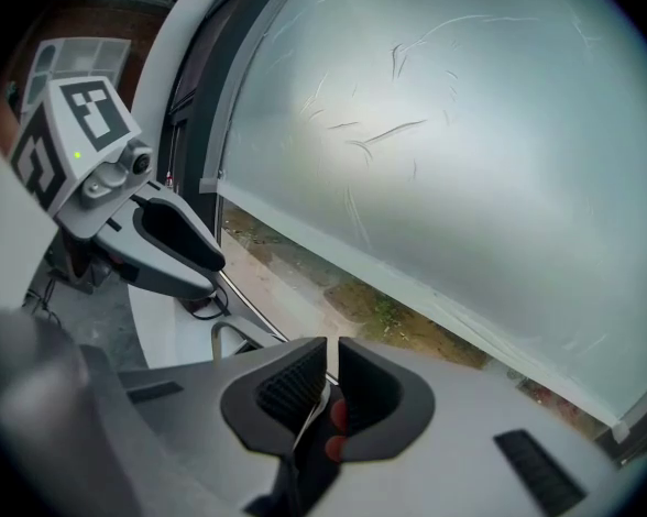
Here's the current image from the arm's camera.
1. What is the depth value of point [451, 160]? (in centimetres)
15.6cm.
2. What is the distance between the camera and point [377, 359]? (in centimetres)
7.3cm.
3. depth of point [218, 213]
(in centimetres)
54.6cm.
4. Point [273, 116] vs point [419, 171]: is the first one farther from the camera? Reply YES or NO.
YES.
5. Find the depth of point [395, 332]. (in centimetres)
69.5cm.
6. Check whether the distance from the camera to point [368, 146] exceeds 10cm. Reply YES or NO.
YES.
